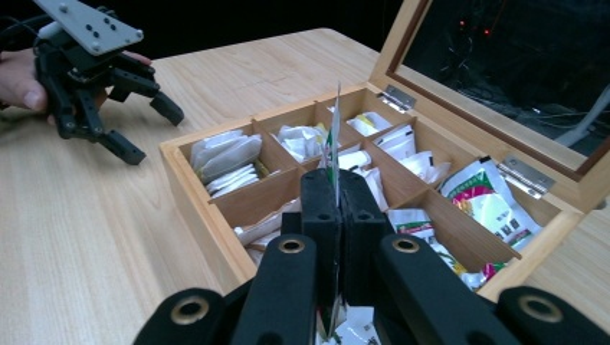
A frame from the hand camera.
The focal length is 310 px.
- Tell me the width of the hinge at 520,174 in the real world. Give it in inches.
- 0.8 inches
